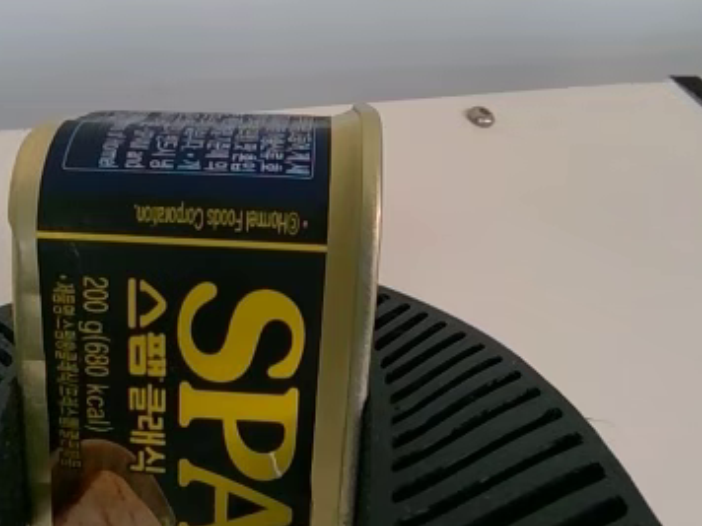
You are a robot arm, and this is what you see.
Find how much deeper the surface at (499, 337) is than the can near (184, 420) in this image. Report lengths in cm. 19.7
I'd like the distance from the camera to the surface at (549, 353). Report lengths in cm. 30.0
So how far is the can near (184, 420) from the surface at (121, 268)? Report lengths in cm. 2.2
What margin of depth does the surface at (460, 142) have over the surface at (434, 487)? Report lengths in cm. 28.6
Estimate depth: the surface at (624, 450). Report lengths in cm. 28.0
